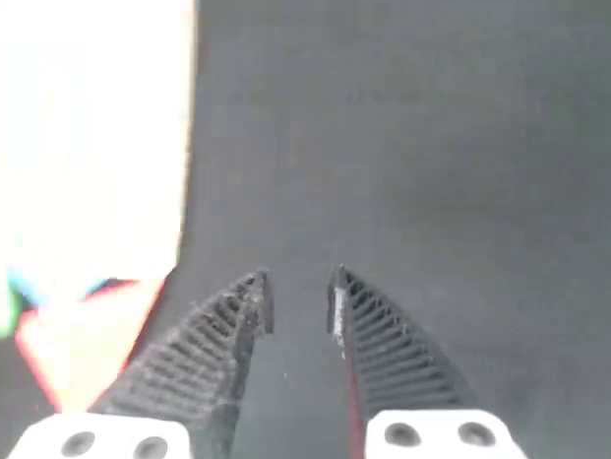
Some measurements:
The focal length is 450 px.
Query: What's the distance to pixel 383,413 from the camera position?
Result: Approx. 7.8cm.
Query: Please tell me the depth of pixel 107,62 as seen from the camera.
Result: Approx. 17.1cm.
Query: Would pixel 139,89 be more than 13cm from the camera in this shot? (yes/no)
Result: Yes.
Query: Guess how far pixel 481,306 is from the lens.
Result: Approx. 21.1cm.
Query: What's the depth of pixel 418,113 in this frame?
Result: Approx. 18.8cm.
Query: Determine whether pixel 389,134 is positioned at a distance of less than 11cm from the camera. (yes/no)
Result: No.
